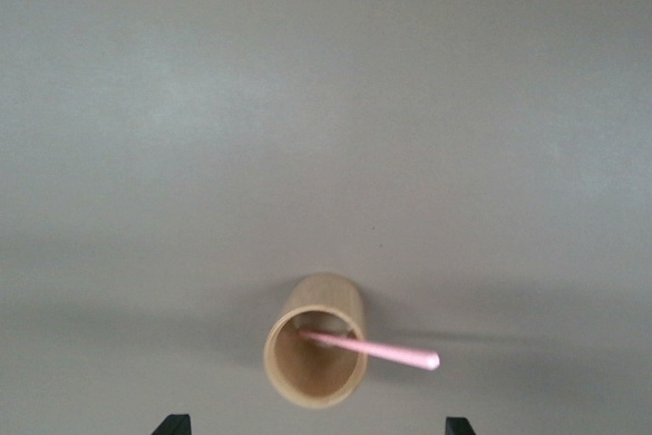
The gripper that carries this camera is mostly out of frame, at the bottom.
**Question:** Lateral offset direction of the tan cup at <313, 364> relative to the TCP: left or right?
(a) right (b) left
**Answer:** b

**Question:** Lateral offset direction of the chopstick at <381, 353> relative to the TCP: left or right?
(a) right (b) left
**Answer:** a

**Question:** Find the distance between the chopstick at <381, 353> and the camera.
(a) 162 mm (b) 294 mm
**Answer:** b

